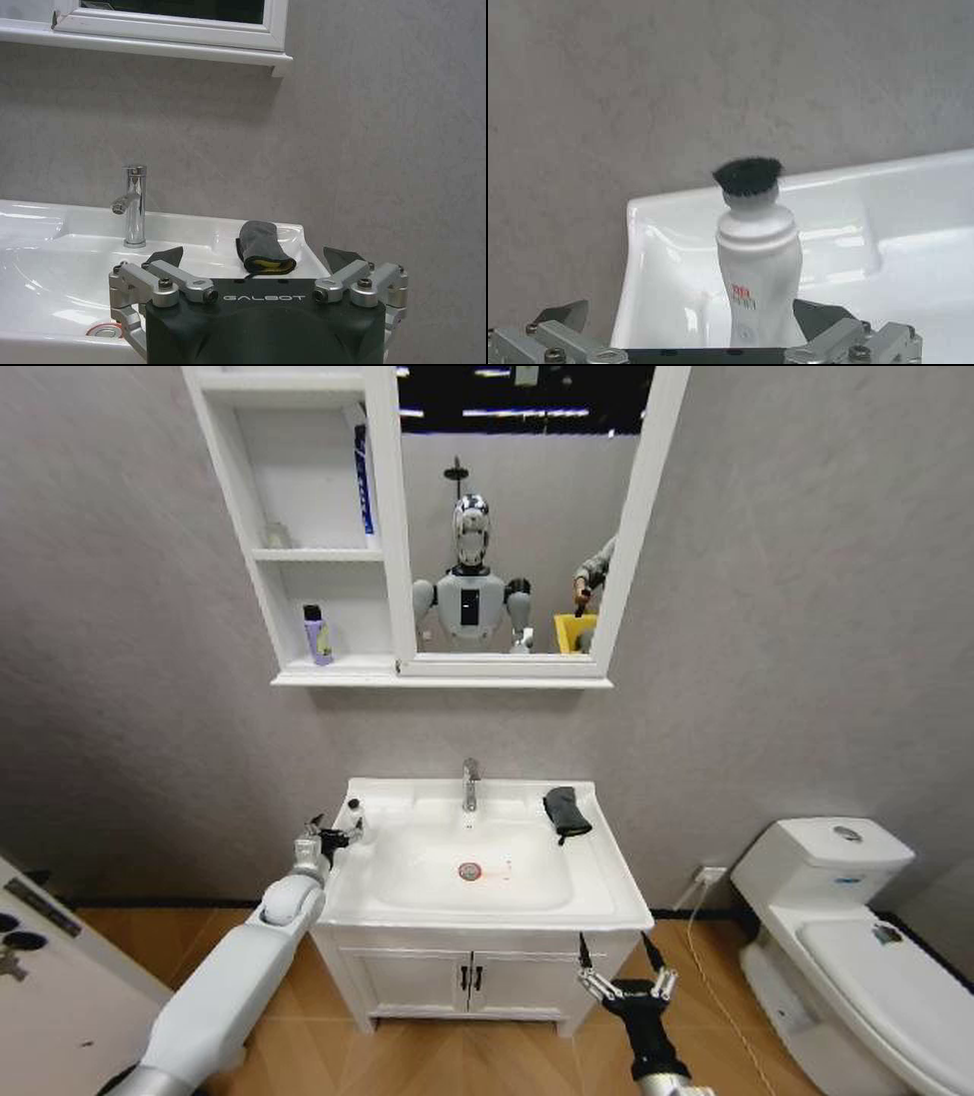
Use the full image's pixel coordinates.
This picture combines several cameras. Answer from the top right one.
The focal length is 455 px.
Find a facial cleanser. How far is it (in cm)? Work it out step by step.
Position in the image: (755, 269)
Opposite edges: (719, 256), (801, 249)
Apparent span = sqrt((801 - 719)^2 + (256 - 249)^2) = 82 px
True span: about 3.7 cm
Distance = focal length * true span / apparent span = 455 * 3.7 / 82 = 20.5 cm
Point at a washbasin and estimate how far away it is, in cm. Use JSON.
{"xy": [944, 256], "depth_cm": 37.3}
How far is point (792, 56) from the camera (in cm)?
38.2
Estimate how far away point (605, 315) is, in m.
0.477
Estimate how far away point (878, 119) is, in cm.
40.0
